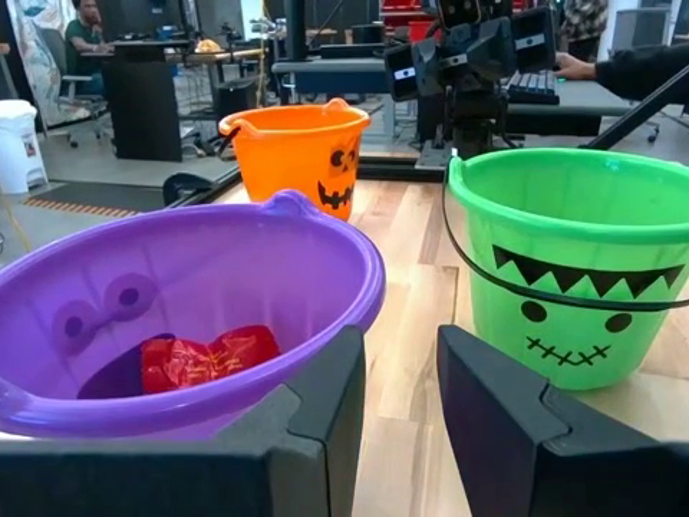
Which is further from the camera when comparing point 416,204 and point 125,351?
point 416,204

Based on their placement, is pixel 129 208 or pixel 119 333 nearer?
pixel 119 333

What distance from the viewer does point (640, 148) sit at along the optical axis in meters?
3.495

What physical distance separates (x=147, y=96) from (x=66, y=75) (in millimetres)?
1345

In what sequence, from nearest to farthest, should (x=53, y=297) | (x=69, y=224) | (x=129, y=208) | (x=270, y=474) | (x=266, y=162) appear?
1. (x=270, y=474)
2. (x=53, y=297)
3. (x=266, y=162)
4. (x=69, y=224)
5. (x=129, y=208)

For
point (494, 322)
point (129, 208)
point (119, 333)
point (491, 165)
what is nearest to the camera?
point (119, 333)

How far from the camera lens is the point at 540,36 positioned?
475 millimetres

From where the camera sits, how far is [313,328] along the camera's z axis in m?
0.260

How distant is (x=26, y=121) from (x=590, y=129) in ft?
12.624

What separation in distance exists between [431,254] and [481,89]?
0.288 m

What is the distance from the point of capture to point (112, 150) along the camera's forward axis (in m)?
4.590

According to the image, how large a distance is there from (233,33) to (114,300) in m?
5.157

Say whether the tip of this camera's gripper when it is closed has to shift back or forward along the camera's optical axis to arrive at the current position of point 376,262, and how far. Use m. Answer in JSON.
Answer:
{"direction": "forward", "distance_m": 0.092}

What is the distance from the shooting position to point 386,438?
28.0cm

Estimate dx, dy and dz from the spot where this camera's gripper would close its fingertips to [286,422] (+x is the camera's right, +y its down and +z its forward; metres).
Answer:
(-0.022, 0.002, -0.047)

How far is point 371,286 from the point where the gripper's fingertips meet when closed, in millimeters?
74

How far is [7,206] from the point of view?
305.7cm

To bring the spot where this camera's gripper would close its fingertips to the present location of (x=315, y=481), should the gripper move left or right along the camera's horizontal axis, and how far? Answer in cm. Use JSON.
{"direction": "left", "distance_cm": 1.7}

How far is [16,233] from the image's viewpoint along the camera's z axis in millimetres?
2857

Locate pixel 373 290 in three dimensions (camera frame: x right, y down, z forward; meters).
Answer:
(0.012, 0.013, 0.181)

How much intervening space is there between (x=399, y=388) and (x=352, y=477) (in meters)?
0.242

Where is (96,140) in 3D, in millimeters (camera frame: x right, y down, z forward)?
(-2614, -1252, 4993)

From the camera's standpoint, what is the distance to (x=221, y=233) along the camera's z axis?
27.0 centimetres

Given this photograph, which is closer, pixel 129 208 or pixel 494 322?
pixel 494 322

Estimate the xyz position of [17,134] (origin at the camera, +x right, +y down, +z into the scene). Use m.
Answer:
(-2.359, -0.898, 3.423)

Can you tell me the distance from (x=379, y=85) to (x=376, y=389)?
2.853 feet

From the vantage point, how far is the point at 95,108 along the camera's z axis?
508.5cm
